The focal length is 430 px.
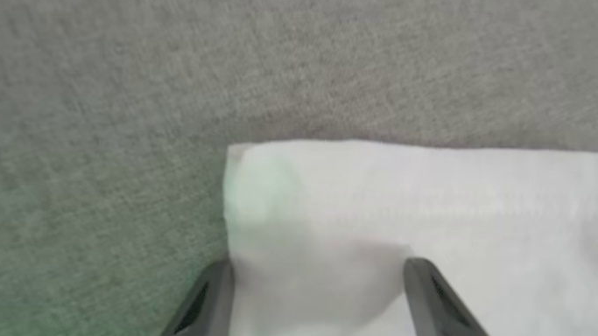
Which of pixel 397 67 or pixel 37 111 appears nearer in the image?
pixel 37 111

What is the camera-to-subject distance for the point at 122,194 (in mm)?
91

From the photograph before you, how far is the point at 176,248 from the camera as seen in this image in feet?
0.31

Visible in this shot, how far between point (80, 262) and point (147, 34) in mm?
49

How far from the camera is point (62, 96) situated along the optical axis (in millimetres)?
89

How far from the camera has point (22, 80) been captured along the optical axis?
8.7cm

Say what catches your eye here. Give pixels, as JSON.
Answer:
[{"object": "white sleeve", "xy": [447, 210]}]

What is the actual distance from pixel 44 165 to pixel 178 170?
0.03 m

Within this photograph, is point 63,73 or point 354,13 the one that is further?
point 354,13

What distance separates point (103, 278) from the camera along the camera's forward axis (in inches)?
3.46

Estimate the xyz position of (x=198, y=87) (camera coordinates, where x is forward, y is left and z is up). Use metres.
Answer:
(0.098, 0.021, 0.017)

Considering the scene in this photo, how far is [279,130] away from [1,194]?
57 millimetres

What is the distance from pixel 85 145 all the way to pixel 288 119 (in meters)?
0.04

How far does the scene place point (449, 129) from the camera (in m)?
0.12

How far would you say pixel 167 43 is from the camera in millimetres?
98

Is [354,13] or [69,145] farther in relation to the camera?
[354,13]

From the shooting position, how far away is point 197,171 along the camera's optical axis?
97 millimetres

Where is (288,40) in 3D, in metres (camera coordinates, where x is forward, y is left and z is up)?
(0.106, 0.002, 0.029)
